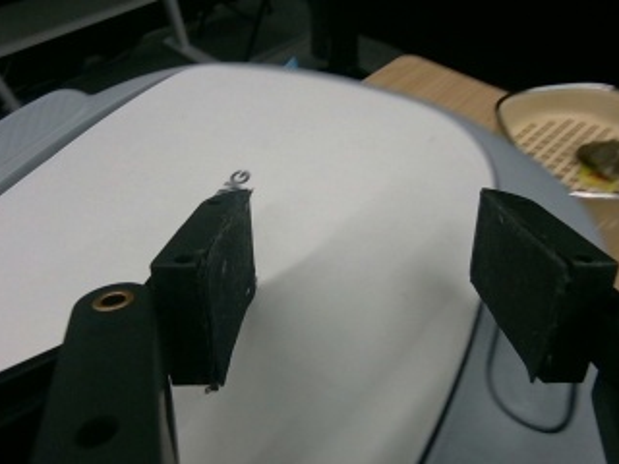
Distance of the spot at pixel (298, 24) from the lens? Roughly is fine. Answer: 2.2 m
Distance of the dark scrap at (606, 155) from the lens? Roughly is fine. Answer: 0.3 m
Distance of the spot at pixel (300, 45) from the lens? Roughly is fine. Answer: 2.1 m
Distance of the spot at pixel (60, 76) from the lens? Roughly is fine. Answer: 2.0 m
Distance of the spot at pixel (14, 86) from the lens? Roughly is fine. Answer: 1.9 m
